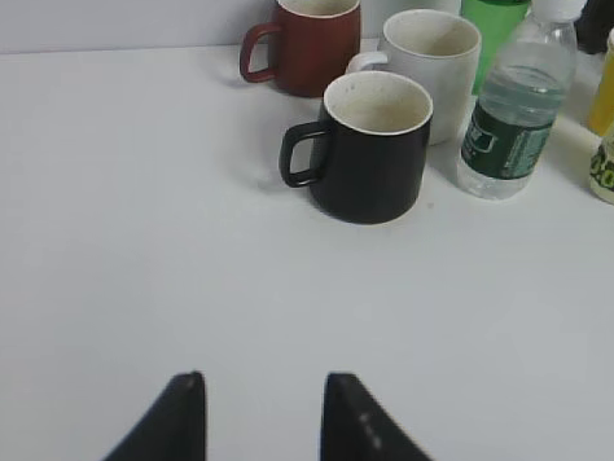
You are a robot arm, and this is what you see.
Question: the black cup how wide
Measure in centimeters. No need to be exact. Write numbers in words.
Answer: ten centimetres

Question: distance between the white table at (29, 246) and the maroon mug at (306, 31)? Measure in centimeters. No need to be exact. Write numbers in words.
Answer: thirty centimetres

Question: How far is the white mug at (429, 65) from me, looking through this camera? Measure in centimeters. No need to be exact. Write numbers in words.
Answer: fifty-two centimetres

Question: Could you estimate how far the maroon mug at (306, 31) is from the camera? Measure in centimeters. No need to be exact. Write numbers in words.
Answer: fifty-seven centimetres

